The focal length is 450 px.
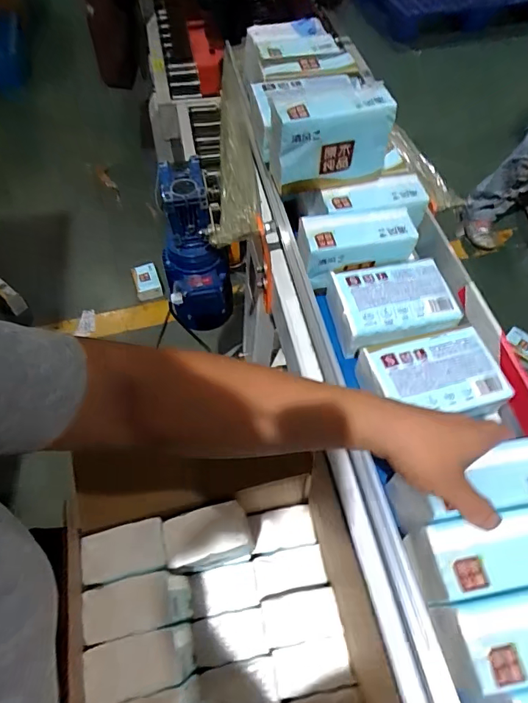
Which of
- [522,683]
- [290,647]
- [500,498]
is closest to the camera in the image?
[522,683]

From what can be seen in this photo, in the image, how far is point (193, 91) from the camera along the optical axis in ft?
4.58

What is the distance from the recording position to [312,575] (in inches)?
21.91

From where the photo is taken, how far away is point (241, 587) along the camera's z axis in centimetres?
55.3

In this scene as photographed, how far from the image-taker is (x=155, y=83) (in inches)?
60.86

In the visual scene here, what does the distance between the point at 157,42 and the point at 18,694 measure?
2045 millimetres

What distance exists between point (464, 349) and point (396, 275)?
0.11m

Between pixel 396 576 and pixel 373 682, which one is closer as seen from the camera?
pixel 396 576

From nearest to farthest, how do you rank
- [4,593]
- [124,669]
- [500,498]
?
1. [4,593]
2. [500,498]
3. [124,669]

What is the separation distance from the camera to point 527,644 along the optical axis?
0.28m

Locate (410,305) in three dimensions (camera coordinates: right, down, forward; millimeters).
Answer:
(152, -48, 462)

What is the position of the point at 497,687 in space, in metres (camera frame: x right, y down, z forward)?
(0.142, 0.204, 0.270)

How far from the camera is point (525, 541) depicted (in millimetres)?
312

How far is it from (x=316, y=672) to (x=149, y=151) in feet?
5.95

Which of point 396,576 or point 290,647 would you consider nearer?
point 396,576

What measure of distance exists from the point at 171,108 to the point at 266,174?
3.337ft

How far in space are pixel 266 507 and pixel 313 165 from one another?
1.387ft

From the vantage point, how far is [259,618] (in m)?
0.54

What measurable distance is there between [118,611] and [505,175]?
71.37 inches

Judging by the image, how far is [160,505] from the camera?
19.31 inches

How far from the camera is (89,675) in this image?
417mm

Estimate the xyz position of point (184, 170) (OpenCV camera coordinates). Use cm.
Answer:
(-14.0, -32.0, 78.7)

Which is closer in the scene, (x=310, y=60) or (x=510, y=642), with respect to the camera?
(x=510, y=642)
